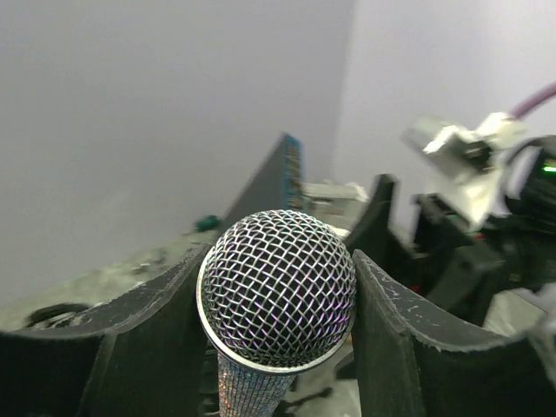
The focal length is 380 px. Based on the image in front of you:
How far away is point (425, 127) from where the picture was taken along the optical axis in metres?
0.25

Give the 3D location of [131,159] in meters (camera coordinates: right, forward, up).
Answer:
(-0.297, 0.783, 0.100)

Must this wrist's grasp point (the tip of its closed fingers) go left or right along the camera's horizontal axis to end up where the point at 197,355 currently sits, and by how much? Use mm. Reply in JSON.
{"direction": "left", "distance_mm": 28}

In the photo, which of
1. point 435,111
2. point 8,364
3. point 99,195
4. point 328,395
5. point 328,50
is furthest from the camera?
point 328,50

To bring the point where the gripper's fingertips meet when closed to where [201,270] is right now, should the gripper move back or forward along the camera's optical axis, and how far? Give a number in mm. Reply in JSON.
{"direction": "back", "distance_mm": 31}

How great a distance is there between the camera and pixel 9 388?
0.159 feet

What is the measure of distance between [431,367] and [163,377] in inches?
2.51

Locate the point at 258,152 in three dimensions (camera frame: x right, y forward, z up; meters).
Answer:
(-0.050, 0.993, 0.147)

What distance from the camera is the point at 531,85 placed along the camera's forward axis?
70.6 cm

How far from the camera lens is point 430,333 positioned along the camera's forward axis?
2.69 inches

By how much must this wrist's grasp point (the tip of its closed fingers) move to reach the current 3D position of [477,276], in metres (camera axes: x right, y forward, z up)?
(0.109, 0.054, -0.020)

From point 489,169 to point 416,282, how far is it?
0.345ft

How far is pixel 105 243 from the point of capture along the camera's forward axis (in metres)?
0.83

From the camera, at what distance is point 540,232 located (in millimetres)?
268

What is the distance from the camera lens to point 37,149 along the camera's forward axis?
667mm

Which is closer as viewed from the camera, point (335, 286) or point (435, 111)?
point (335, 286)

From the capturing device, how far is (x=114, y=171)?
772 mm

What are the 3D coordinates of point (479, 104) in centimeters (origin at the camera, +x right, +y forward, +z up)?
(44.1, 79.4, 22.8)

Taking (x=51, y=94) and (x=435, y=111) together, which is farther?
(x=435, y=111)

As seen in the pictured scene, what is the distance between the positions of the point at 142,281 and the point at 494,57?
34.19 inches

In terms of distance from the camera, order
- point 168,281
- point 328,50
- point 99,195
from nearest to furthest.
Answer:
point 168,281, point 99,195, point 328,50

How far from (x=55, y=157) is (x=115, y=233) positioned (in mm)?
210

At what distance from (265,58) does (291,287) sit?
851 millimetres

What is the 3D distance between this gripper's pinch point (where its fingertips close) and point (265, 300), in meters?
0.04

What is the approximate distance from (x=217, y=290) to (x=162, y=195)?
31.36 inches

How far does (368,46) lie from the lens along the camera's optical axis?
96.6 cm

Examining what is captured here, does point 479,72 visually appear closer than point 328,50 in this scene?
Yes
